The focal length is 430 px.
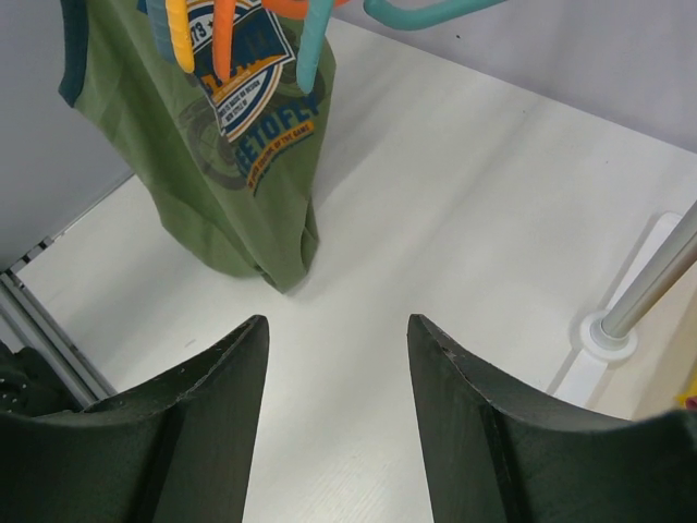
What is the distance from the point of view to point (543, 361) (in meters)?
0.457

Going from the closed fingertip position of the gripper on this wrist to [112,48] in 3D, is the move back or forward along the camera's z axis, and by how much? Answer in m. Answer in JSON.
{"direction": "forward", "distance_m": 0.178}

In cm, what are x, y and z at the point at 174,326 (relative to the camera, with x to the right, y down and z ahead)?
(-22.0, 7.7, 53.8)

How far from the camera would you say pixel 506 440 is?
2.39 inches

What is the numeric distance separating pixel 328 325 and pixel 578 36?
0.504 metres

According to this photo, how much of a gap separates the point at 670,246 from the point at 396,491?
31.9 cm

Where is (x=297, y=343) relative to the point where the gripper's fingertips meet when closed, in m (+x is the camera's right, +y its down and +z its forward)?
(-0.056, 0.073, 0.355)

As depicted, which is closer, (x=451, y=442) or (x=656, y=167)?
(x=451, y=442)

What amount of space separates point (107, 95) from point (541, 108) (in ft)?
1.885

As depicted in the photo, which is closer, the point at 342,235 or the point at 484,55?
the point at 342,235

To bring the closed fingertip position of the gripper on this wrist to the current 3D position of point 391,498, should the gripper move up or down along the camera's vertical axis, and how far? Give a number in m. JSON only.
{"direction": "down", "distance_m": 0.207}

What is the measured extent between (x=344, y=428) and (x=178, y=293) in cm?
28.1

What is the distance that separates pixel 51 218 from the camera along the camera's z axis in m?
0.693

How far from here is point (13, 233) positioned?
658 millimetres

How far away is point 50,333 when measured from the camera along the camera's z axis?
555mm

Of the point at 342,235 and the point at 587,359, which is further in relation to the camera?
the point at 342,235

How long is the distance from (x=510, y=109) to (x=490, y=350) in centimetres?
38.1

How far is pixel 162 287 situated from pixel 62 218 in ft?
0.863

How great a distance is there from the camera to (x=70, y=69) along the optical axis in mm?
325

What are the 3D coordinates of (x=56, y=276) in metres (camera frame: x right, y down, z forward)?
(-0.417, 0.016, 0.602)

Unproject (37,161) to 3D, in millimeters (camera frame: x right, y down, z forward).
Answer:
(-467, -155, 633)

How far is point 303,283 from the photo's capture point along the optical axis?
543 mm

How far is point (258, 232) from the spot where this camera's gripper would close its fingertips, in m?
0.336

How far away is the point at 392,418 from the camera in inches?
17.68

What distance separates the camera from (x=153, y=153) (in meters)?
0.393

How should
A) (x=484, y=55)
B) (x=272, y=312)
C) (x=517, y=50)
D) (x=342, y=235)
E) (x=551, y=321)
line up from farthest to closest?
(x=484, y=55) > (x=517, y=50) > (x=342, y=235) > (x=272, y=312) > (x=551, y=321)

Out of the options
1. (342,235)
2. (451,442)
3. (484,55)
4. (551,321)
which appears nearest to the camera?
(451,442)
